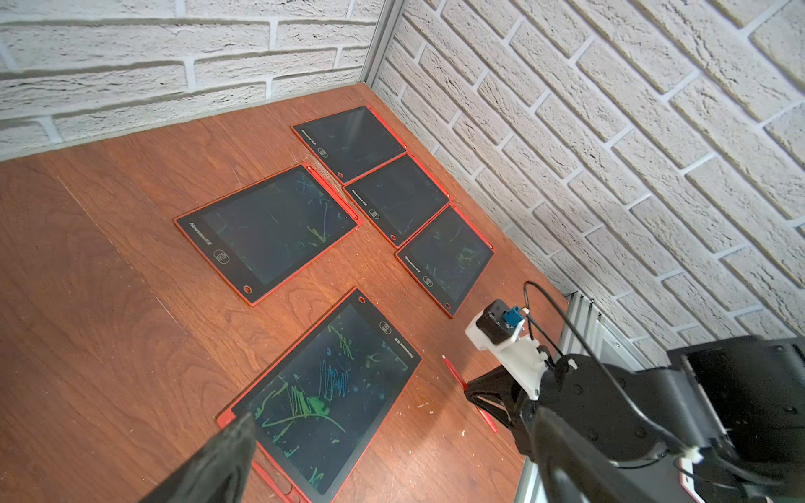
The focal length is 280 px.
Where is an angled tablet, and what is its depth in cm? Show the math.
Pixel: (445, 255)
Edges: (422, 229), (474, 284)
Span in pixels = √((474 − 422)² + (284 − 229)²) = 76 px
Actual span ≈ 13.7 cm
Depth = focal length × actual span / span in pixels = 280 × 13.7 / 76 = 50.5 cm
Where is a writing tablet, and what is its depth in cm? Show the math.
Pixel: (320, 402)
Edges: (285, 353), (370, 439)
Span in pixels = √((370 − 285)² + (439 − 353)²) = 121 px
Actual span ≈ 14.1 cm
Depth = focal length × actual span / span in pixels = 280 × 14.1 / 121 = 32.6 cm
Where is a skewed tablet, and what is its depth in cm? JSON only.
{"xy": [350, 140], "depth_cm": 56.3}
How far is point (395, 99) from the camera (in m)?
0.689
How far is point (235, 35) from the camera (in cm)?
41.7
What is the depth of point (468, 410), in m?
0.413
